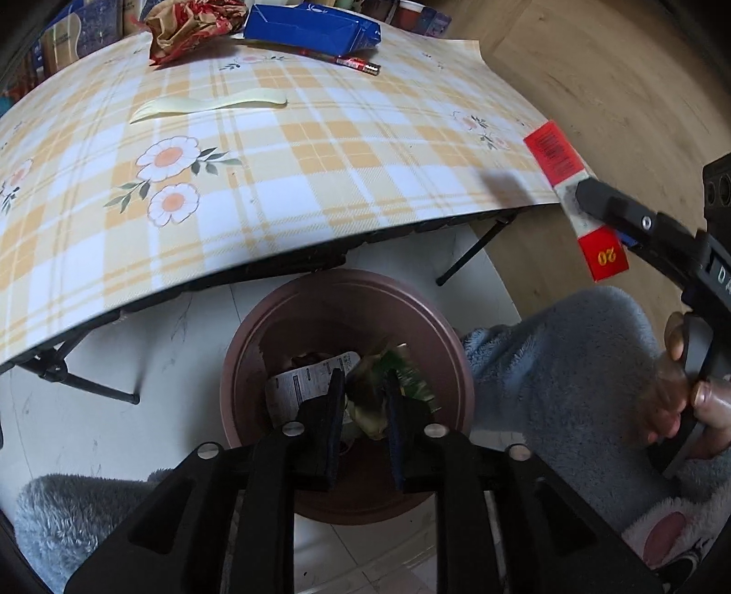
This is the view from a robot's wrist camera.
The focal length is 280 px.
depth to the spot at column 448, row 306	29.8 inches
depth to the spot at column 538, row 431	9.5 inches
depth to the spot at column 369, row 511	8.4 inches
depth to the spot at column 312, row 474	2.5 inches
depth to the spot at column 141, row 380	17.5 inches
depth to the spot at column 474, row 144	8.3 inches
